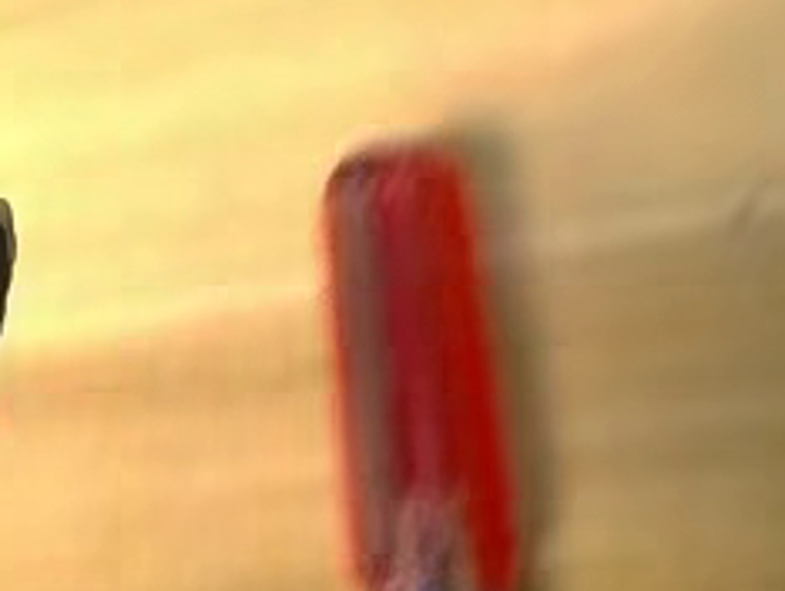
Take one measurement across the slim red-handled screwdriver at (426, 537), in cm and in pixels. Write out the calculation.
Physical size ≈ 2.5 cm
Edges: (352, 544), (519, 530)
Size in pixels = √((519 − 352)² + (544 − 530)²) = 168 px
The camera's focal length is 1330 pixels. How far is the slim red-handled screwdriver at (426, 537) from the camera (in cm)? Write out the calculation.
Depth = focal length × physical size / size in pixels = 1330 × 2.5 / 168 = 19.8 cm
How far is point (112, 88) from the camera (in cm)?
26.2
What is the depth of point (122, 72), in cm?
26.3
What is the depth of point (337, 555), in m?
0.201
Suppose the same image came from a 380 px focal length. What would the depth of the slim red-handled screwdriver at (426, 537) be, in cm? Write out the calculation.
Depth = focal length × physical size / size in pixels = 380 × 2.5 / 168 = 5.7 cm
